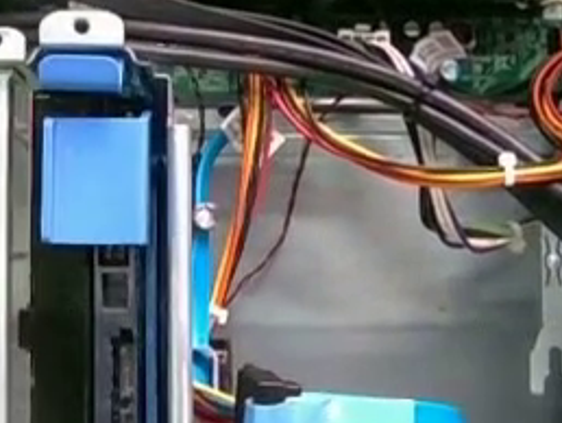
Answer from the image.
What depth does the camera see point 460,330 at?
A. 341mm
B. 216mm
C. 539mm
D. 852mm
A
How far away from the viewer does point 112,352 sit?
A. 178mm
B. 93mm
A
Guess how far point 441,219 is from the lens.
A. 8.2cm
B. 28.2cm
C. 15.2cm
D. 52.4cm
B
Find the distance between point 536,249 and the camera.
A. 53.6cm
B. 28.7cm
B
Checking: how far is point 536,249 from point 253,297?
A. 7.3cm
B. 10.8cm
B
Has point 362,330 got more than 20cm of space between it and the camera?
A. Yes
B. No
A
